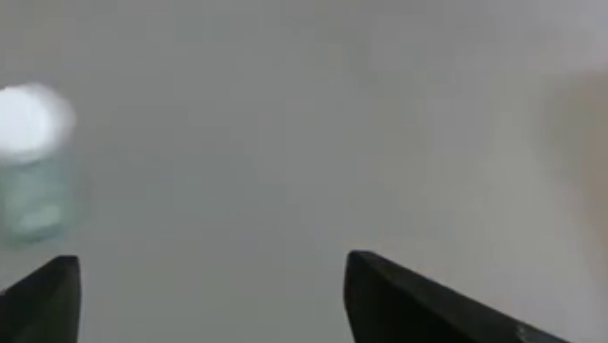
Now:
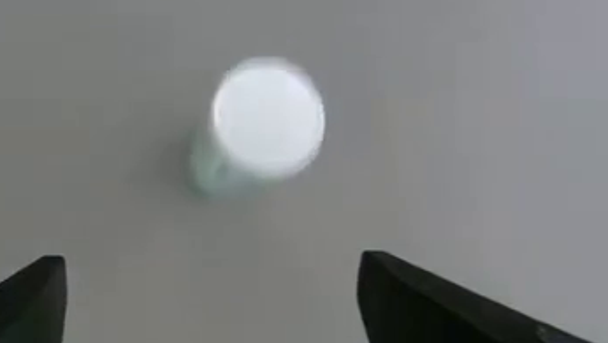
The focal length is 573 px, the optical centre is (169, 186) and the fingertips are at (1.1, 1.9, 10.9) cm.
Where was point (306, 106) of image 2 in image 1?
[53, 102]
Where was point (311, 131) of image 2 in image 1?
[63, 118]
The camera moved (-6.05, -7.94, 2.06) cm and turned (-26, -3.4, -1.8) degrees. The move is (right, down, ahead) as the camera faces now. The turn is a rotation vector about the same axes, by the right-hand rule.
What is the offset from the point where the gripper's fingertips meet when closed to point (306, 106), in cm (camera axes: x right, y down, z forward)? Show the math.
In image 1: (53, 102)
Lens distortion: small
Corrected for the turn = (53, 102) rotated by (26, 3.4, 1.8) degrees = (77, -207)
Parallax in y = -207 - 106 = -313 px
Pixels from centre = -207 - 186 = -393 px
Depth = (focal length * move down - pixels from centre * move ahead) / parallax = (573 * (-7.94) - (-393) * 2.06) / (-313) = (-4549.62 - (-809.58)) / (-313) = -3740.04 / (-313) = 11.9 cm
Right of the camera = (x - centre x) * depth / focal length = (306 - 169) * 11.9 / 573 = 2.8 cm
Down from the camera = (y - centre y) * depth / focal length = (106 - 186) * 11.9 / 573 = -1.7 cm
Offset = (right, down, depth) - fingertips = (2.8, -1.7, 11.9) - (1.1, 1.9, 10.9) = (1.7, -3.6, 1.0) cm
Between the fingers? no
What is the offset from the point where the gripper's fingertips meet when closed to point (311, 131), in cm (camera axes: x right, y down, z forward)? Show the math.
In image 1: (63, 118)
Lens distortion: small
Corrected for the turn = (63, 118) rotated by (26, 3.4, 1.8) degrees = (90, -184)
Parallax in y = -184 - 131 = -315 px
Pixels from centre = -184 - 186 = -370 px
Depth = (focal length * move down - pixels from centre * move ahead) / parallax = (573 * (-7.94) - (-370) * 2.06) / (-315) = (-4549.62 - (-762.2)) / (-315) = -3787.42 / (-315) = 12.0 cm
Right of the camera = (x - centre x) * depth / focal length = (311 - 169) * 12.0 / 573 = 3.0 cm
Down from the camera = (y - centre y) * depth / focal length = (131 - 186) * 12.0 / 573 = -1.2 cm
Offset = (right, down, depth) - fingertips = (3.0, -1.2, 12.0) - (1.1, 1.9, 10.9) = (1.9, -3.1, 1.1) cm
Between the fingers? no
